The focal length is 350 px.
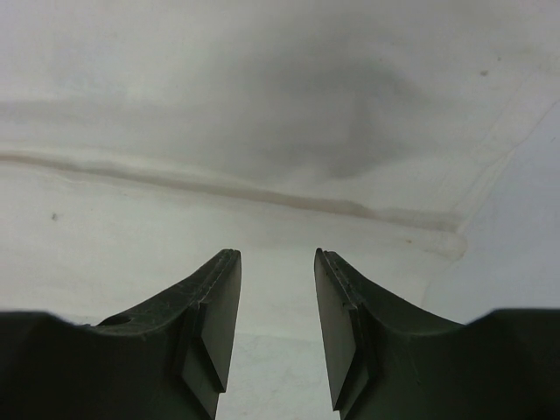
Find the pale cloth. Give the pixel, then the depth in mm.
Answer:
(262,114), 161 mm

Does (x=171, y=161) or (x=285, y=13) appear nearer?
(x=285, y=13)

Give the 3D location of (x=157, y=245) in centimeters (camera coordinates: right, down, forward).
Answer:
(-6.9, 2.1, 19.5)

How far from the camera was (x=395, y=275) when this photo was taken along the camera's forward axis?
9.01 inches

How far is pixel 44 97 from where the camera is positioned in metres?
0.146

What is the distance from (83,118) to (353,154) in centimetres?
12.9

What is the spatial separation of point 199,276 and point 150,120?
0.086 meters

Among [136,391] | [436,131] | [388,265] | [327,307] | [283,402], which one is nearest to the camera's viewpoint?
[136,391]

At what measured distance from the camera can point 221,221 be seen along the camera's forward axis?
0.625ft

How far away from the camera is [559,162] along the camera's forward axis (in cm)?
19.5

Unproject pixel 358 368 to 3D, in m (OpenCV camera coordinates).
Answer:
(0.017, 0.034, 0.074)

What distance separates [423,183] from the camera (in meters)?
0.192

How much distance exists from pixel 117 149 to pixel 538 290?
0.986 feet

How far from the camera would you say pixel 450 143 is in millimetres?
180

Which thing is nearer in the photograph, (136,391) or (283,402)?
(136,391)

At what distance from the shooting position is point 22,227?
17.8 cm

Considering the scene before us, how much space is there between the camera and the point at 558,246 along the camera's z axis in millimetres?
232

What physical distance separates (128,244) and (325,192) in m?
0.113
